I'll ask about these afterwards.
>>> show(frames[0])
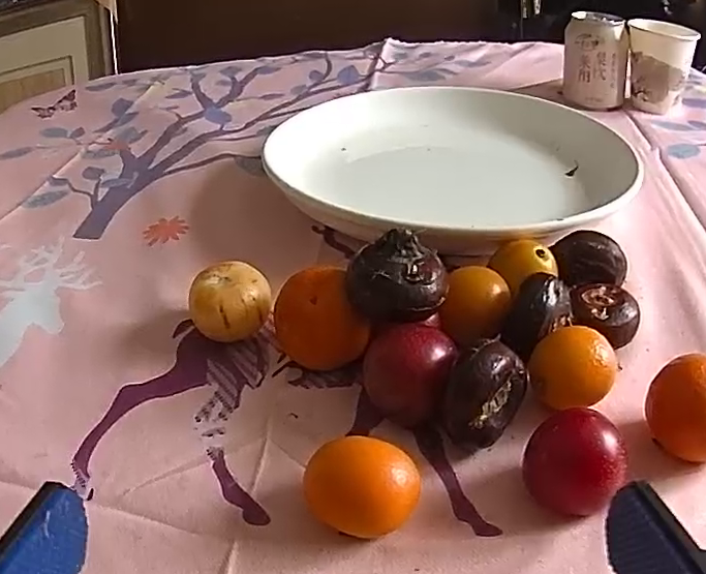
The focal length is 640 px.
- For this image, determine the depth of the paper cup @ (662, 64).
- about 529 mm
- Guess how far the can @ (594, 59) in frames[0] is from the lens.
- about 548 mm
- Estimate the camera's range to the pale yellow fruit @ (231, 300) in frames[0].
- about 294 mm
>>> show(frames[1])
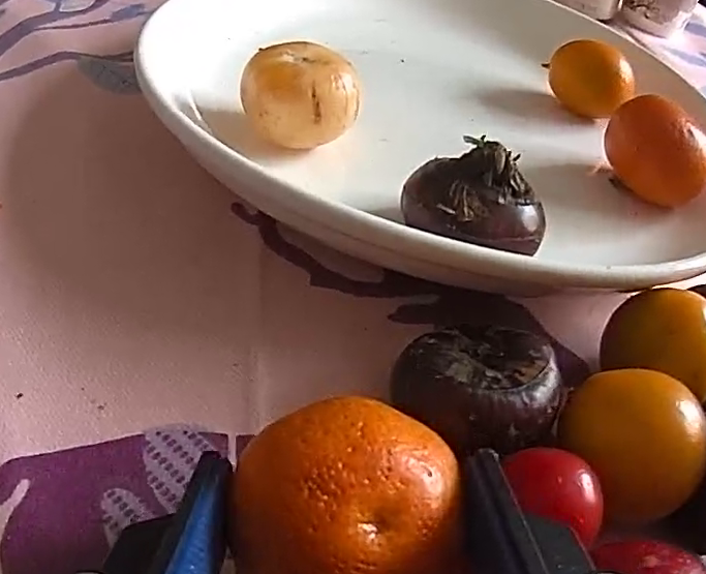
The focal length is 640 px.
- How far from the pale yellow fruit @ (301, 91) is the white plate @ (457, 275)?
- about 83 mm
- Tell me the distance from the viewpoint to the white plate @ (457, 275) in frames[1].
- about 161 mm
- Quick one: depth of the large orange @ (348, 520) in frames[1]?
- about 98 mm
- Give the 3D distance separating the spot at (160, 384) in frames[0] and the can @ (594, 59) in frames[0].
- about 489 mm
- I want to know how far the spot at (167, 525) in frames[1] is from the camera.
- about 93 mm
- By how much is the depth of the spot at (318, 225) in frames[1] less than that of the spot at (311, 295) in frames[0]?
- 118 mm
